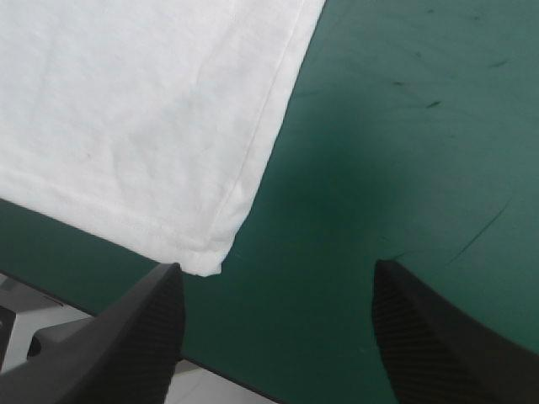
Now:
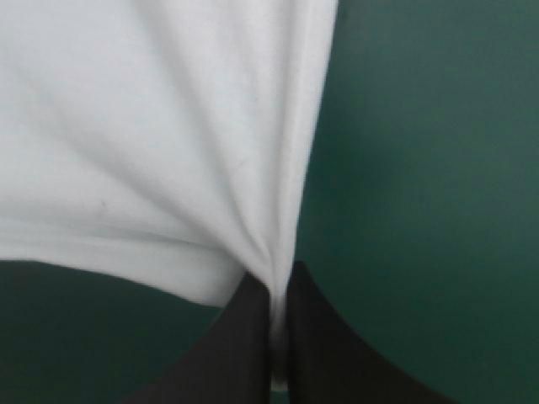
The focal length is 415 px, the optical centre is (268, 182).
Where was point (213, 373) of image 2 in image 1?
on the gripper
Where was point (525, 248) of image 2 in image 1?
out of view
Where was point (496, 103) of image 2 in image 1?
out of view
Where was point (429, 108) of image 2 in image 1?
out of view
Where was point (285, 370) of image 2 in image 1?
on the gripper
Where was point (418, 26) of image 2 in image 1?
out of view
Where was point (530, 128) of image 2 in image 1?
out of view
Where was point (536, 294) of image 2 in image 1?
out of view
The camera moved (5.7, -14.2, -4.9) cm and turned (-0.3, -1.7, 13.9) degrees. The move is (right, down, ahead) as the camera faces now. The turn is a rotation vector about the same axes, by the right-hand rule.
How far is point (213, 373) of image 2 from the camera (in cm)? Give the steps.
Match in image 1: it moves with the camera, so can't triangulate
Depth by eye ~ 6.8 cm
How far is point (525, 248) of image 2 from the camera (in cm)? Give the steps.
Match in image 1: out of view, so can't triangulate
Depth by eye ~ 21.5 cm
